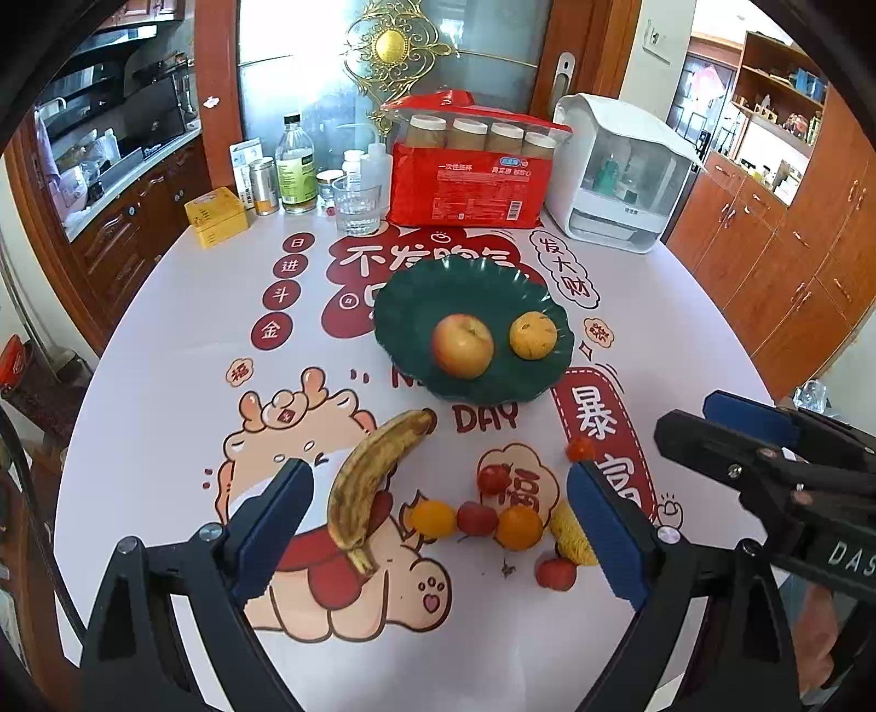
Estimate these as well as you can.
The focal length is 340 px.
Prompt: For a loop over y counting up from 0 in top-left-origin pixel coordinates, which is reached first, the spotted banana or the apple?
Response: the apple

Prompt: After a horizontal flip (left swapped with right), which half of the image would the yellow box seen at (217,217) be in, right or left?
Response: right

Prompt: In a frame centered on the spotted banana with image x pointing right, is the x coordinate of the yellow fruit seen at (532,336) negative or positive?
Response: positive

Prompt: A person stands in front of the camera, facing it. Which of their hands, right or left, is nearer to the yellow pear?
Response: left

Prompt: Splitting the image down the middle, would the right piece hold less or more of the yellow box seen at (217,217) than the left piece?
Response: less

Prompt: Numbering the items starting from the image's left edge, which gets number 1, the spotted banana or the yellow fruit seen at (532,336)?
Response: the spotted banana

